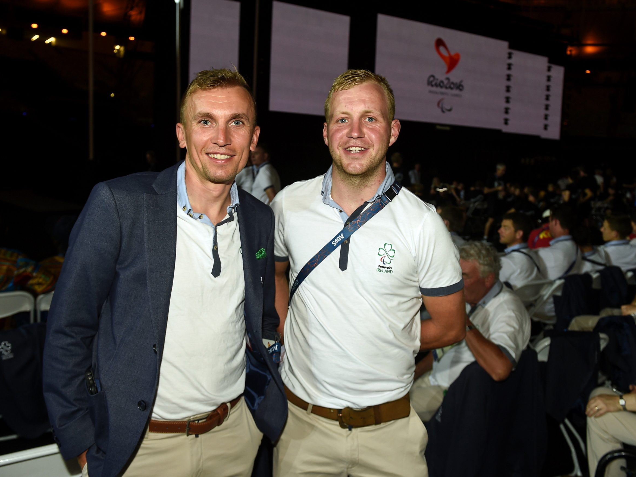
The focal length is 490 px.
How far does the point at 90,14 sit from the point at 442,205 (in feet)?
16.8

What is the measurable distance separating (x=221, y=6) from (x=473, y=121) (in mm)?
5901

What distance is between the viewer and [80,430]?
4.00ft

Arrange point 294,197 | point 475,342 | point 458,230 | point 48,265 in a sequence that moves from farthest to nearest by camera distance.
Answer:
1. point 458,230
2. point 48,265
3. point 475,342
4. point 294,197

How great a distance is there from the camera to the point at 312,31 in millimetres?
7727

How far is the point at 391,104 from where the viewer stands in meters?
1.60

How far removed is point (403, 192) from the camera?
159 centimetres

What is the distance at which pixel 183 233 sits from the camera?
1.36 metres

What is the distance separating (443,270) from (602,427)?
4.90 feet

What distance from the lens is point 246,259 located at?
143 cm

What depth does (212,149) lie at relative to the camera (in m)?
1.38

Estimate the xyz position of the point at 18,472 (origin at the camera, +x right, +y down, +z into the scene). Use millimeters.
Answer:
(-724, 565, 1178)

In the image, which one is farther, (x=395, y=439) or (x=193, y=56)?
(x=193, y=56)

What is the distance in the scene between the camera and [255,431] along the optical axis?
154 centimetres

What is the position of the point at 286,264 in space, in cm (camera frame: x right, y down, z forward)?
(-11, 9, 175)

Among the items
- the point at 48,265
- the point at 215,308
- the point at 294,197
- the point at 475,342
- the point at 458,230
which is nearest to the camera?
the point at 215,308

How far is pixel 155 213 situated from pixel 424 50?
9.02m

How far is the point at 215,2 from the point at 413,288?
631 cm

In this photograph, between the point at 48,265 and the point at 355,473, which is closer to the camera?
the point at 355,473

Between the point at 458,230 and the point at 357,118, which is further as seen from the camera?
the point at 458,230

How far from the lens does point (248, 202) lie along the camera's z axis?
1536 mm

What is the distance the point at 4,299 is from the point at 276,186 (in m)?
3.50

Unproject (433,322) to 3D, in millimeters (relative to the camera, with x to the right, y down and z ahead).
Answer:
(373, 272, 1604)
